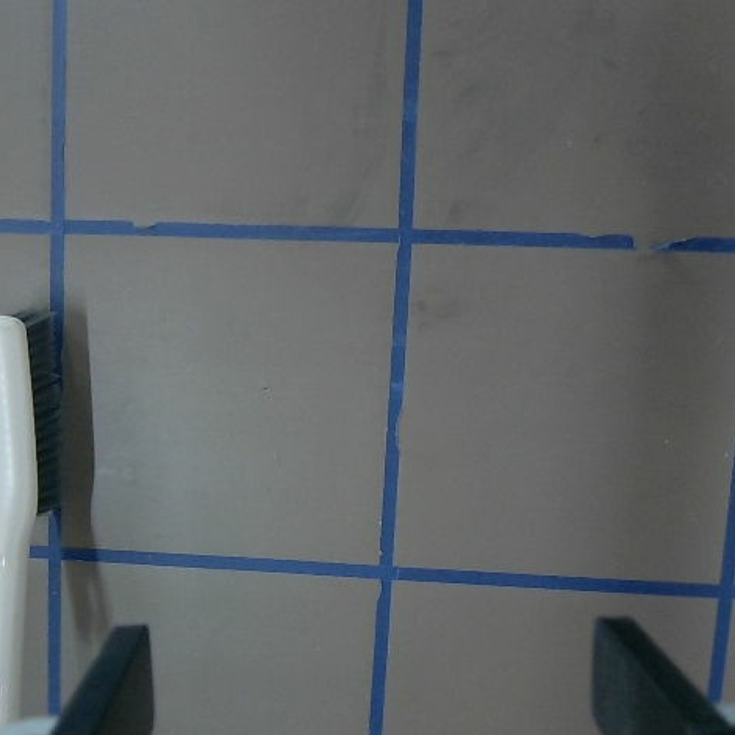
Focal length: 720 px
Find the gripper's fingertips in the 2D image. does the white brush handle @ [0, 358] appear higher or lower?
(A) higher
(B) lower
A

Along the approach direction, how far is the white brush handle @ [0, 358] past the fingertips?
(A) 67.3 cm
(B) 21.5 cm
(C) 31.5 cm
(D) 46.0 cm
C

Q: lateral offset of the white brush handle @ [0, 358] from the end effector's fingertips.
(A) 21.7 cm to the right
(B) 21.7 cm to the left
B

